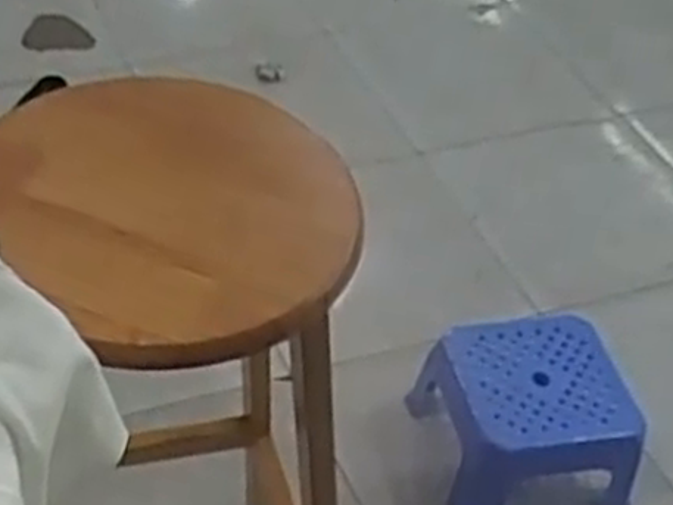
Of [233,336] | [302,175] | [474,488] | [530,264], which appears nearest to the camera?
[233,336]

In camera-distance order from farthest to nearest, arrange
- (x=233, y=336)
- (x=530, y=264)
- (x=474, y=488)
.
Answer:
(x=530, y=264) > (x=474, y=488) > (x=233, y=336)

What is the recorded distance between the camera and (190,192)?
2.543 ft

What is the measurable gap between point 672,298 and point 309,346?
1099 mm

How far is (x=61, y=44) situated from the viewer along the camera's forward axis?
6.894 feet

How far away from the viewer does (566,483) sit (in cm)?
147.2

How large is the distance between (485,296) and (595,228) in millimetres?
254

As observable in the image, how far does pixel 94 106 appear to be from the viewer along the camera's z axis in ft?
2.70

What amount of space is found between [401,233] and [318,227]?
107.6cm

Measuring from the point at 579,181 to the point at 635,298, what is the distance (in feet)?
1.22

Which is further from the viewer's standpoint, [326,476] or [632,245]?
[632,245]

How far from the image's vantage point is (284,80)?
211.3 cm

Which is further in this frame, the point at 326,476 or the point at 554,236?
the point at 554,236

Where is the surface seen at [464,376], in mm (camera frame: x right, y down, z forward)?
(156, 155, 1437)

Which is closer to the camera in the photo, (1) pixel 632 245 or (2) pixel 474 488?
(2) pixel 474 488

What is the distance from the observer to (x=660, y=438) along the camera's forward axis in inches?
60.60

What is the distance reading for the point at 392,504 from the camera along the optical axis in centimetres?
142.6

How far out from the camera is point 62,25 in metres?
2.11

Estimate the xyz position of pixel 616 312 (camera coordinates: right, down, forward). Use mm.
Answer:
(391, 88, 1673)

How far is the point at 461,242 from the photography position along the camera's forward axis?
188.1 centimetres

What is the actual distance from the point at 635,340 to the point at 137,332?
3.667 ft

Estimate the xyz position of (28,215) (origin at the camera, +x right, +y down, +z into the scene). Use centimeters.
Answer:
(-20.4, -2.4, 74.0)

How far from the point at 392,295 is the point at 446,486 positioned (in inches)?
15.23
